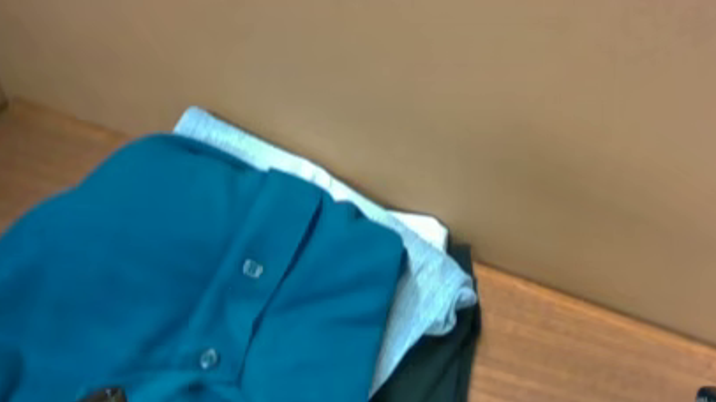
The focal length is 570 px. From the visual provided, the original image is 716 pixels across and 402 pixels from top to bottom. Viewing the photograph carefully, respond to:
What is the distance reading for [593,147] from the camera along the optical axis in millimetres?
326

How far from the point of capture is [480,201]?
0.406 meters

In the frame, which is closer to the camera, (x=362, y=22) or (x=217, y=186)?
(x=362, y=22)

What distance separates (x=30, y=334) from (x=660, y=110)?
1.132 feet

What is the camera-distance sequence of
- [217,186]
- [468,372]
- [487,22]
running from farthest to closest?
[468,372], [217,186], [487,22]

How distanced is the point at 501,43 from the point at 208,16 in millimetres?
173

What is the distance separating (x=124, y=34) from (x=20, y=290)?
0.176m

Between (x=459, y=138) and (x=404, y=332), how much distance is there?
0.420 ft

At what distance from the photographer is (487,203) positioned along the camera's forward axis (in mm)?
406

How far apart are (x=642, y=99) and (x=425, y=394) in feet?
0.731

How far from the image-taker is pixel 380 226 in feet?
1.183

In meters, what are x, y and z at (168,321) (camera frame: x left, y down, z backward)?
(0.101, 0.065, -0.319)

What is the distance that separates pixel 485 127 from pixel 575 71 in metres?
0.069

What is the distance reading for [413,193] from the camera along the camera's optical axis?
427 mm

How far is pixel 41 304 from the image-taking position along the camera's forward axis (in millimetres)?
306

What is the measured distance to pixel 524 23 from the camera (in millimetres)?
279

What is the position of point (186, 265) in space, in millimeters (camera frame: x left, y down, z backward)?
(93, 36, -326)

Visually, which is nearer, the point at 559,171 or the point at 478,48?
the point at 478,48

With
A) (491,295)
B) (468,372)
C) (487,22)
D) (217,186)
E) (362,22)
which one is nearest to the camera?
(487,22)

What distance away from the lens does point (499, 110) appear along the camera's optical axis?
329mm

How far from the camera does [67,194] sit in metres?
0.321

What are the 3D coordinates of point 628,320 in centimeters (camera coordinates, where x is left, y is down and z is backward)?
(-23.1, 10.1, -46.4)

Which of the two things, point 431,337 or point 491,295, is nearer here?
point 431,337
